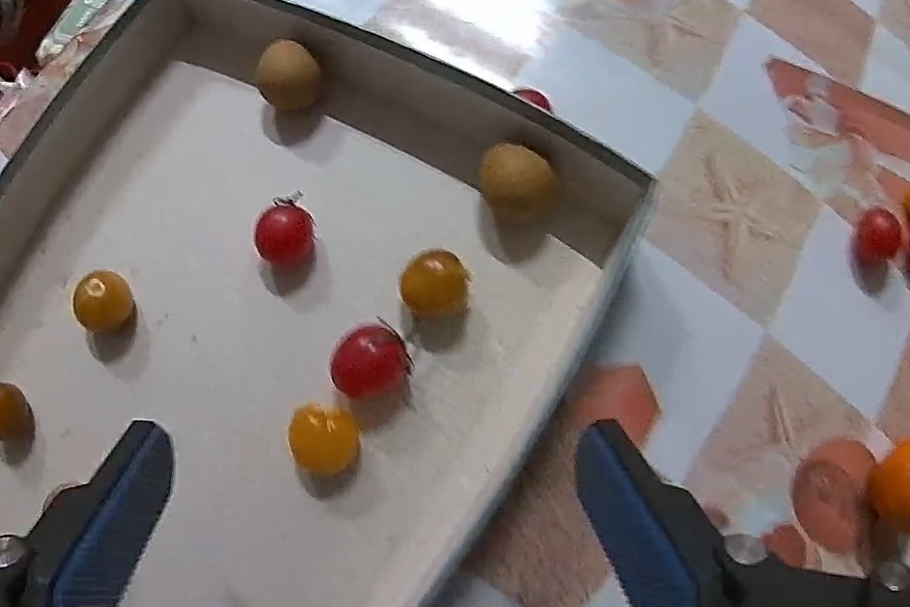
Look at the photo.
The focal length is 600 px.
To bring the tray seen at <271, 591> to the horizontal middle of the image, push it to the right.
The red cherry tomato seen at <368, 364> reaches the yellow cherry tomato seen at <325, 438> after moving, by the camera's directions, 1.2 centimeters to the left, 2.2 centimeters down and 0.5 centimeters back.
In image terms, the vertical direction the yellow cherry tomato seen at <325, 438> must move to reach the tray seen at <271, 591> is down.
